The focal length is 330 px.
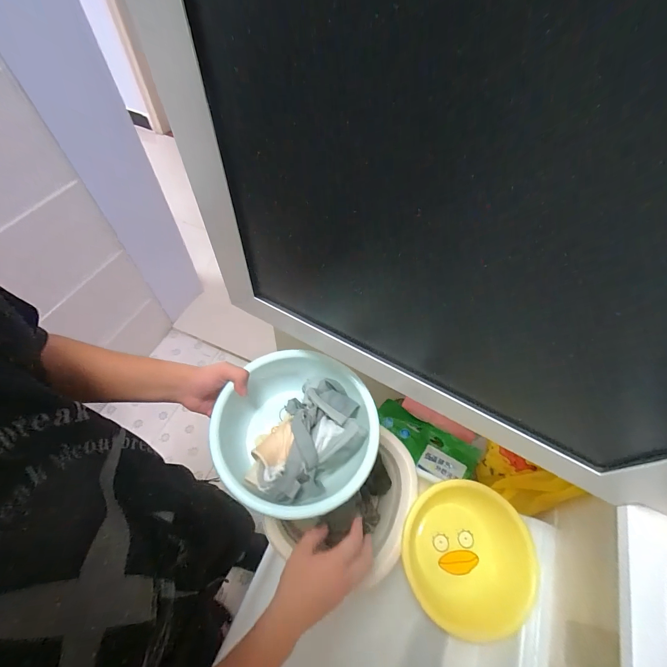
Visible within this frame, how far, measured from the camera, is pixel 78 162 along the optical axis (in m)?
1.302

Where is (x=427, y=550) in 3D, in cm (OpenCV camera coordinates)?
(17.9, 41.3, 62.0)

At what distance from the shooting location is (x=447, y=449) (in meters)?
0.809

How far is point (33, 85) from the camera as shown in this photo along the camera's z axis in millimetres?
1143

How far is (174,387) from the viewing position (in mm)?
475

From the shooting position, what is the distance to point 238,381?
470mm

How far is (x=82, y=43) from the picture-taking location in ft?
3.303

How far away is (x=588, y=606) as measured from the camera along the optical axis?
1.644 feet

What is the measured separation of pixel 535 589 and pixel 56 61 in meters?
1.925

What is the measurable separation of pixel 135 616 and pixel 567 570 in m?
0.646

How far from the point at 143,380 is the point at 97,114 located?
1.282 m

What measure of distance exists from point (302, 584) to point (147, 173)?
1.504m

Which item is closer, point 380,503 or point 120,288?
point 380,503

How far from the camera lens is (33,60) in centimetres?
110.8

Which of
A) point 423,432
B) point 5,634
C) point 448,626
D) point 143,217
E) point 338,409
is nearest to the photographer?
point 5,634

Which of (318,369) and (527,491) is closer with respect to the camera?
(318,369)

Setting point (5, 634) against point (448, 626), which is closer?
point (5, 634)

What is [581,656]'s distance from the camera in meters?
0.470

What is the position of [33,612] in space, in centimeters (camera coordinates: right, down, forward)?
(-24.1, 22.4, 26.2)

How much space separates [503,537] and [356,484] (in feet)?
1.316

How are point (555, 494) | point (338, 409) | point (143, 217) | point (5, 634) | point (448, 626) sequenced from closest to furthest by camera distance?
point (5, 634)
point (338, 409)
point (448, 626)
point (555, 494)
point (143, 217)

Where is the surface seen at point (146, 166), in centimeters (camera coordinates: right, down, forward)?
(-74.9, -67.2, 130.6)

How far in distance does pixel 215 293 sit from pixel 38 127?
1.048 meters
